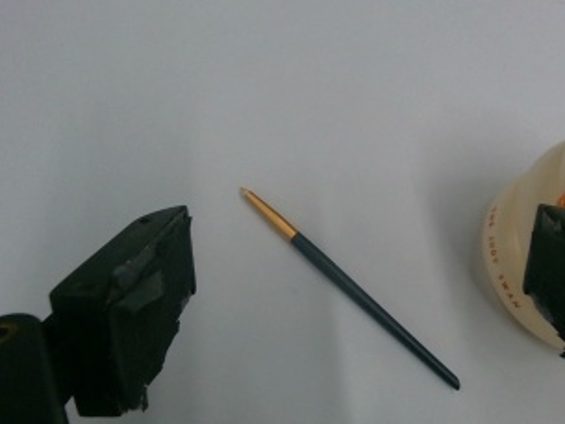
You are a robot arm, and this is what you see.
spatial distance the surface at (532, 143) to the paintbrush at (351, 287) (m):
0.161
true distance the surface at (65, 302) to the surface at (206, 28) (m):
0.250
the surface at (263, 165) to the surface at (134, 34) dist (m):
0.129
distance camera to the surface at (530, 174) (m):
0.182
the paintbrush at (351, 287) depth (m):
0.202
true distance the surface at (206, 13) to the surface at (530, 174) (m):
0.230
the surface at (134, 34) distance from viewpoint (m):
0.270
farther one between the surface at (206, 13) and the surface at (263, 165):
surface at (206, 13)
